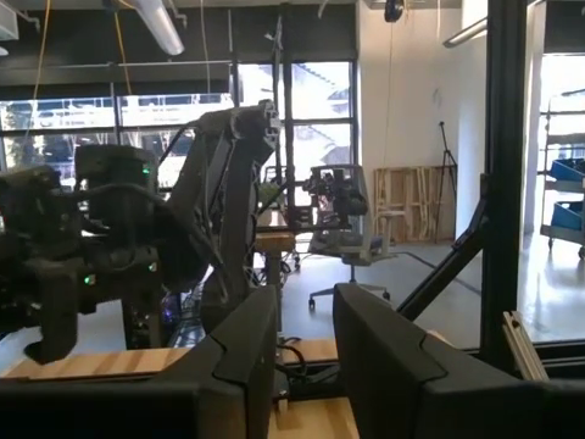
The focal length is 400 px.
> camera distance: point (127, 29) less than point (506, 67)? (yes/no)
No.
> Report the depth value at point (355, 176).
About 2.03 m.
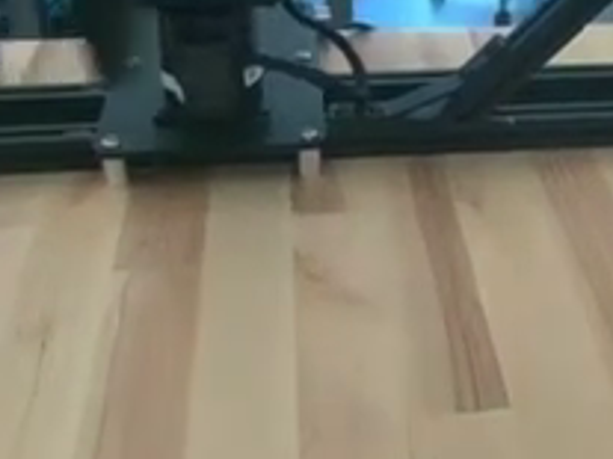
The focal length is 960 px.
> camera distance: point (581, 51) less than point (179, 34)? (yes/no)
No.
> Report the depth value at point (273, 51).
About 0.57 m.
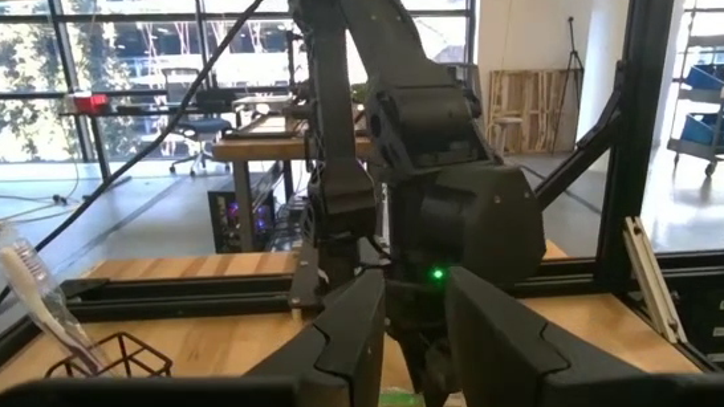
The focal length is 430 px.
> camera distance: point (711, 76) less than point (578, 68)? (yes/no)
Yes.
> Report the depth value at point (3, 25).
About 3.95 m.
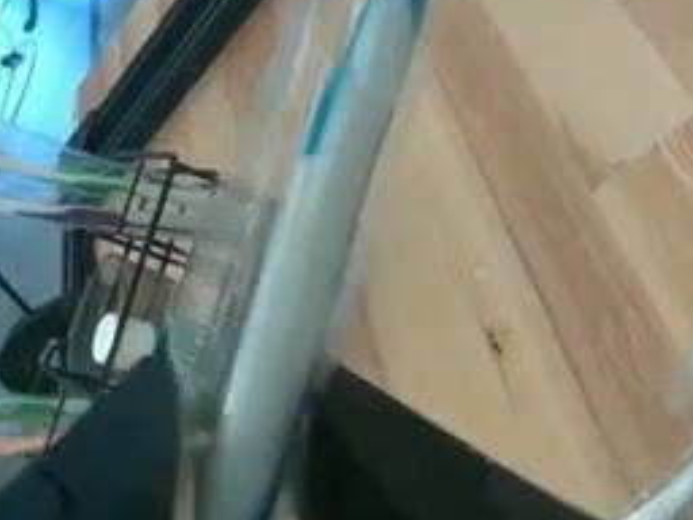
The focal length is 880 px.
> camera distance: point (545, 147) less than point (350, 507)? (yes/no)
No.
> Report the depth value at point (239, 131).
About 0.55 m.
